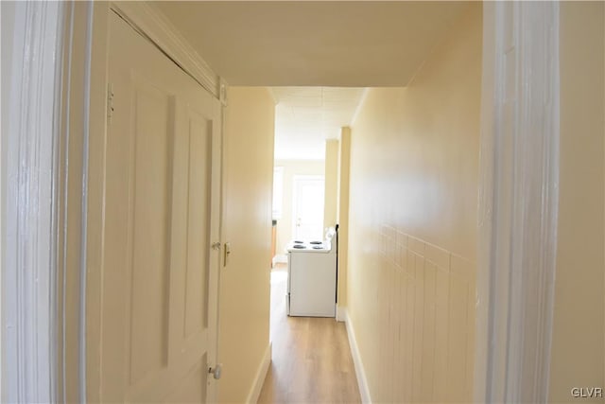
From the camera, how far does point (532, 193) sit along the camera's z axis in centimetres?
54

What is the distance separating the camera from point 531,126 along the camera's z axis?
54 centimetres

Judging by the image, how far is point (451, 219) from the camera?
1.05 m

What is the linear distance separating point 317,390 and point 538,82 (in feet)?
9.24

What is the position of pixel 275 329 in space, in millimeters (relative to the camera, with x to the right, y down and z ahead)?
(-303, 1436, 4141)

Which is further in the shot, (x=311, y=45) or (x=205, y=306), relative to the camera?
(x=205, y=306)

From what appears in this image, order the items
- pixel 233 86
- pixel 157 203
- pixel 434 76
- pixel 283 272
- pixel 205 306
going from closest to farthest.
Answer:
pixel 157 203 → pixel 434 76 → pixel 205 306 → pixel 233 86 → pixel 283 272

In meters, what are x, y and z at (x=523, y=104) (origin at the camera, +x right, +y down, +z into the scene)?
(0.32, -0.14, 0.54)

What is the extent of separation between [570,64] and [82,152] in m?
0.76

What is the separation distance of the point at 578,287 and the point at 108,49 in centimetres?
91

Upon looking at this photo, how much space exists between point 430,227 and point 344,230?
3306 mm

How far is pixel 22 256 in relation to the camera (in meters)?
0.54

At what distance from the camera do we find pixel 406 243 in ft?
5.19

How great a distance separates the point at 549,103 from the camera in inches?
21.2

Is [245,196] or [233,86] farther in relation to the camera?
[245,196]

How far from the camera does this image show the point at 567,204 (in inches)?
21.5

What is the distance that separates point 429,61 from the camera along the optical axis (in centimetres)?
125

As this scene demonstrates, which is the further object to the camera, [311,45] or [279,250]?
[279,250]

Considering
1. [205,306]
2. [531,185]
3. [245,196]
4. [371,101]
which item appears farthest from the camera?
[371,101]

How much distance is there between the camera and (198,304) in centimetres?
136

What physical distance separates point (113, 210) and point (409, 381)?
1.29 metres

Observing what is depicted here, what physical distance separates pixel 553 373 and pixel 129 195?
2.89ft

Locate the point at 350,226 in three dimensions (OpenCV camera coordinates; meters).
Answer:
(0.55, 0.28, 4.21)
